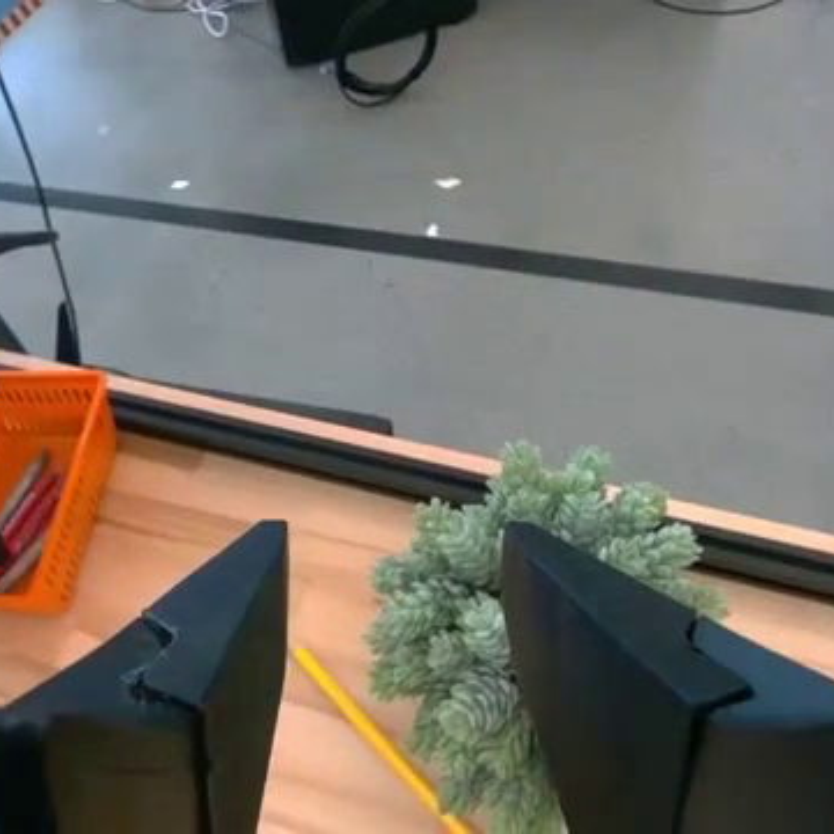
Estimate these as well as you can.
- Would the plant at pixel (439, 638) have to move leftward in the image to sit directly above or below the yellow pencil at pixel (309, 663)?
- yes
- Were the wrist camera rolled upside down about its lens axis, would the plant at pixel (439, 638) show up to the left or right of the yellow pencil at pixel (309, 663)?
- left
